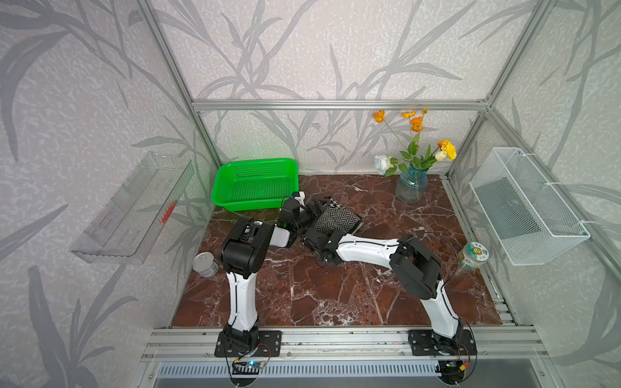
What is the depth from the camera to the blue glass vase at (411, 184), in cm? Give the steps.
True size ≈ 13.1 cm
Opposite edges: (396, 180), (426, 187)
Size in pixels = sqrt((426 - 396)^2 + (187 - 180)^2) = 31 px
Focal length ≈ 240 px
Distance from the camera = focal length * true size / size in pixels = 240 * 13.1 / 31 = 101.4 cm
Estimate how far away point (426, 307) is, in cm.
59.9
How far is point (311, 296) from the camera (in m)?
0.850
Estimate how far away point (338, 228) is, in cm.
95.5
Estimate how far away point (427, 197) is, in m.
1.136
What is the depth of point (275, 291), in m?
0.859
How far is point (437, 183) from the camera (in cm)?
121.3
